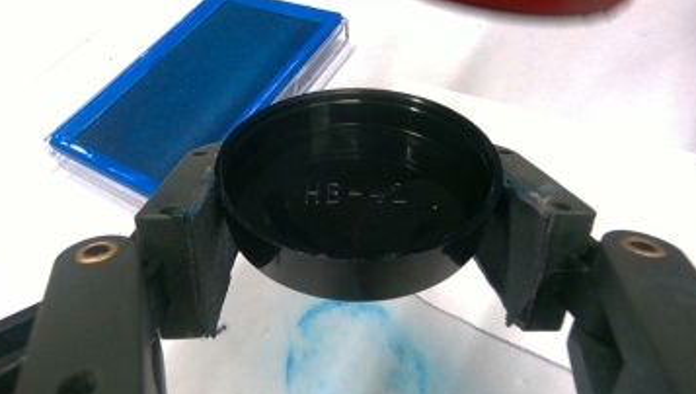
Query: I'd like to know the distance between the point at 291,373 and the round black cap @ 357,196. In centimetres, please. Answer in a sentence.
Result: The point at 291,373 and the round black cap @ 357,196 sit about 7.4 cm from each other.
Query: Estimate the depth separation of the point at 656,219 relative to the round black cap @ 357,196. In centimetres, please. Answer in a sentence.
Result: Compared with the round black cap @ 357,196, the point at 656,219 is farther from the lens by 6.1 cm.
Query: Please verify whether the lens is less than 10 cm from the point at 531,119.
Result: no
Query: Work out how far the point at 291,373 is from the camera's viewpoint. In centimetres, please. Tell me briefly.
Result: The scene depth at the point at 291,373 is 13.7 cm.
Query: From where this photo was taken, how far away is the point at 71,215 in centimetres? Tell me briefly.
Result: The depth of the point at 71,215 is 18.0 cm.
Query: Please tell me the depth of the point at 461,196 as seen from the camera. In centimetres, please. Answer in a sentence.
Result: The z-distance from the camera to the point at 461,196 is 9.6 cm.
